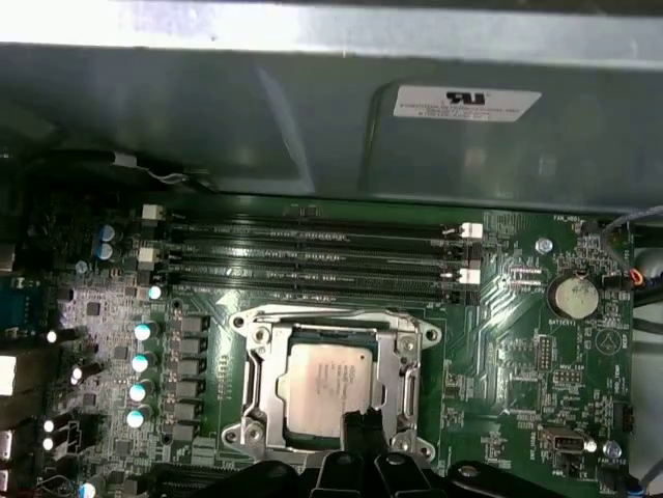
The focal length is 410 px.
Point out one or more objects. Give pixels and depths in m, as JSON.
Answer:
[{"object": "green motherboard", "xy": [497, 353], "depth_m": 0.197}, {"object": "small capacitors", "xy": [140, 361], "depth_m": 0.194}, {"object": "cpu cover", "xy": [402, 374], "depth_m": 0.192}]

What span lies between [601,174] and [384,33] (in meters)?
0.123

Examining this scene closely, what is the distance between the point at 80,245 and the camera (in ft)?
0.682

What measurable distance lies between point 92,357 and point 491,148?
20.4cm

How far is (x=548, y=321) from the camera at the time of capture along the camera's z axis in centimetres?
19.6

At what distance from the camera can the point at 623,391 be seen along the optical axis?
0.194 m

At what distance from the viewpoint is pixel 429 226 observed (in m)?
0.199

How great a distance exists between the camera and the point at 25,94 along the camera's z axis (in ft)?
0.363

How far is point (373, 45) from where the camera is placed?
2.15 inches

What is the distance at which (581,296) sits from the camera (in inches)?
7.50

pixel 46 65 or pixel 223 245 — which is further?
pixel 223 245

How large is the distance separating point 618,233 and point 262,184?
17.3 centimetres

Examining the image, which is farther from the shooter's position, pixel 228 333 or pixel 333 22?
pixel 228 333

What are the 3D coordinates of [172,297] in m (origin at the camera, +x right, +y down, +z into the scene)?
(-0.079, 0.021, 0.204)

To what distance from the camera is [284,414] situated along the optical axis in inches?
7.58

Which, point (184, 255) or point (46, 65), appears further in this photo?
point (184, 255)

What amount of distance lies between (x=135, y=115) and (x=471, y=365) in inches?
6.87

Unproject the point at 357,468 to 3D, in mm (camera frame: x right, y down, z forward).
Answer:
(7, 54, 103)
